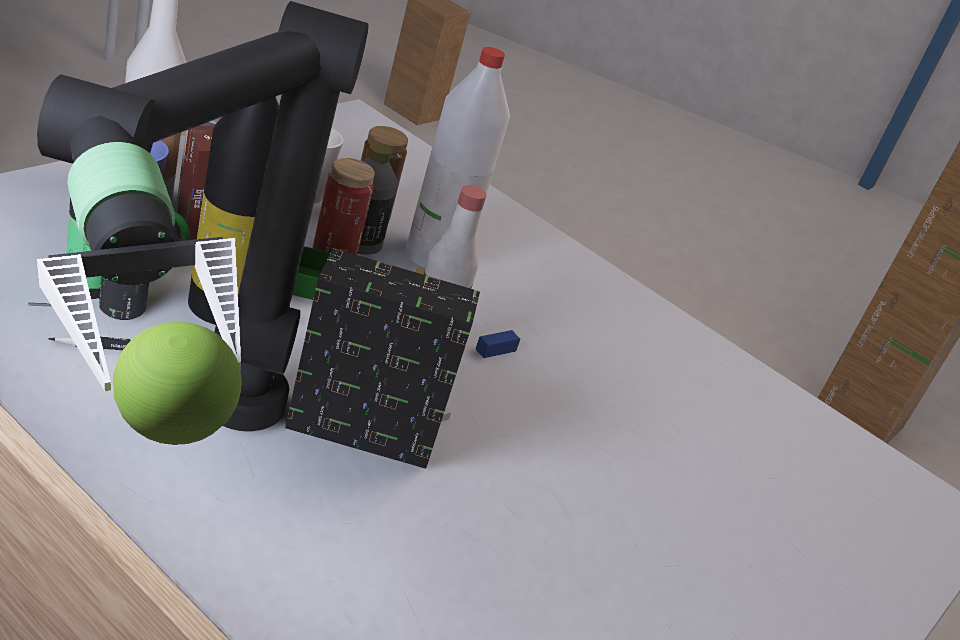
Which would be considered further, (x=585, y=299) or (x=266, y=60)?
(x=585, y=299)

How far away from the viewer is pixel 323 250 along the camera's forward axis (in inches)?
58.47

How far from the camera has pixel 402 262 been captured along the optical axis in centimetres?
157.1

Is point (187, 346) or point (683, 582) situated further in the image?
point (683, 582)

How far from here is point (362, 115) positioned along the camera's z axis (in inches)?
75.48

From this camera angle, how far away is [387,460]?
48.59 inches

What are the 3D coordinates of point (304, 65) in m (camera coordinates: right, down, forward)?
(-0.162, -0.235, 1.049)

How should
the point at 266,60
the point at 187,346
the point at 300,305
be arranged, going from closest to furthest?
the point at 187,346 < the point at 266,60 < the point at 300,305

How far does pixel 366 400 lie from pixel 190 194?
400 mm

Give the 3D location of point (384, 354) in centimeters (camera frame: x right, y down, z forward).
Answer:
(-9.8, 3.5, 116.3)

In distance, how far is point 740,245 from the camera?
3496mm

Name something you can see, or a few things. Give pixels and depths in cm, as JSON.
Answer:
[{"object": "bottle", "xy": [461, 151], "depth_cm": 147.3}, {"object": "block", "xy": [497, 344], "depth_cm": 143.4}]

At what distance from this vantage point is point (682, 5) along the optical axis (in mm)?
4148

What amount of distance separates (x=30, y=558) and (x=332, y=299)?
387mm

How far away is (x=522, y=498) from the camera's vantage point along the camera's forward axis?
124.2 centimetres

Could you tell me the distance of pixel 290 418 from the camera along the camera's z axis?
122.4 cm

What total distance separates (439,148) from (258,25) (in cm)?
263.3

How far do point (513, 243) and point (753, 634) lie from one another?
28.57 inches
